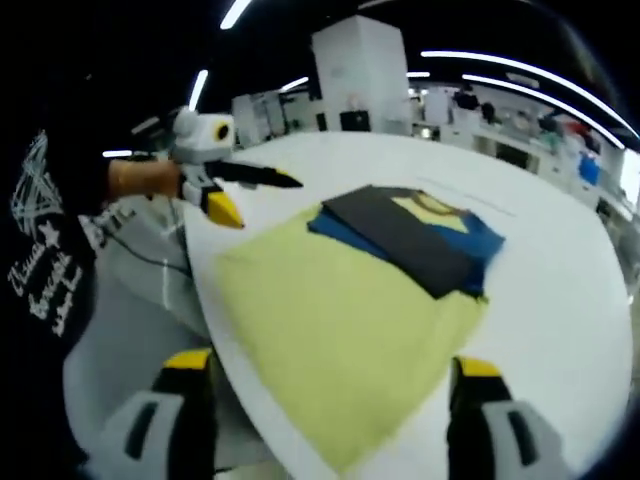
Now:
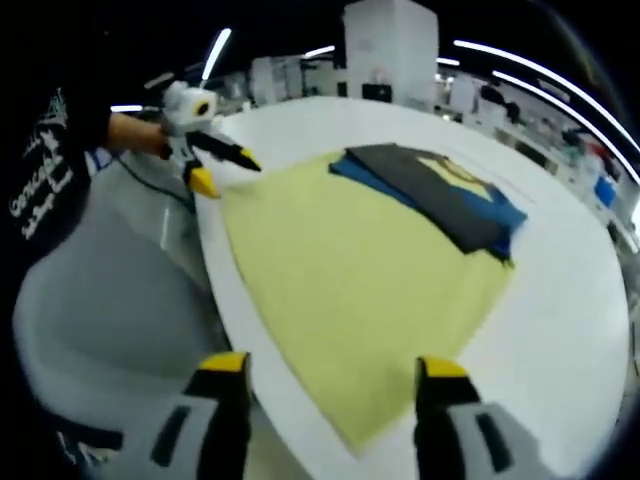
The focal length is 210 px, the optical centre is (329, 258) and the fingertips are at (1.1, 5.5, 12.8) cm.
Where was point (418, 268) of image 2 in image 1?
[390, 323]
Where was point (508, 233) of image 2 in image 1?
[482, 267]
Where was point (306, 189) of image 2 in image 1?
[287, 252]
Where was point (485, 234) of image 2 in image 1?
[456, 275]
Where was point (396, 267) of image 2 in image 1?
[369, 325]
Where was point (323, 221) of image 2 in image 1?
[303, 287]
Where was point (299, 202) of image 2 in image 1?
[281, 268]
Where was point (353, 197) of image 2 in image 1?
[330, 256]
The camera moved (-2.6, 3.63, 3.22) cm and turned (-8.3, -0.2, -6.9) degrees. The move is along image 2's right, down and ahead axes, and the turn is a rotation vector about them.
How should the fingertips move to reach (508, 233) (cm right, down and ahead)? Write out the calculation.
Same point in image 1: (482, 267)
Lens distortion: too large to triangulate
Depth by eye ≈ 20.3 cm
Right of the camera ≈ 23.9 cm
Down from the camera ≈ -3.3 cm
From the fingertips = (right, down, depth) − fingertips = (23.9, -3.3, 20.3) − (1.1, 5.5, 12.8) = (22.8, -8.8, 7.5) cm
Would the fingertips close on that exact spot? no
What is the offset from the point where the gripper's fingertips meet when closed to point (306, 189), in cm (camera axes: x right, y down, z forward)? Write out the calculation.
Same point in image 1: (287, 252)
Lens distortion: too large to triangulate
Depth by eye ≈ 29.0 cm
Right of the camera ≈ -3.3 cm
Down from the camera ≈ -10.0 cm
From the fingertips = (right, down, depth) − fingertips = (-3.3, -10.0, 29.0) − (1.1, 5.5, 12.8) = (-4.4, -15.5, 16.2) cm
Would the fingertips close on that exact spot? no
